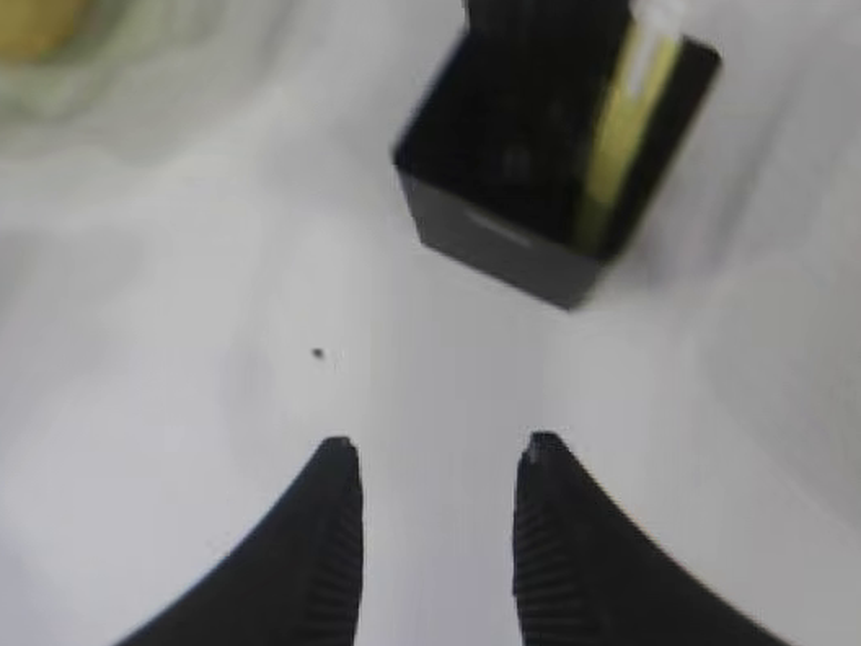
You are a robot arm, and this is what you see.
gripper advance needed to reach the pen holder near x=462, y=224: 0.15 m
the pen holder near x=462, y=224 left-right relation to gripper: right
